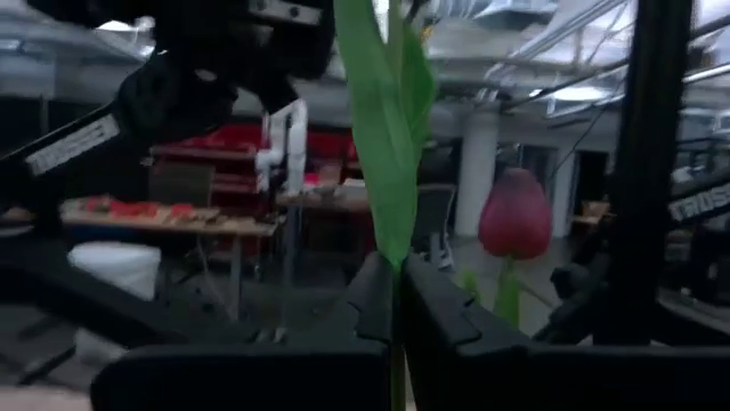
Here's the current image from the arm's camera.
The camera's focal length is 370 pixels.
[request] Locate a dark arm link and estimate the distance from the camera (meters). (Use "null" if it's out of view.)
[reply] (72, 145), 0.3 m
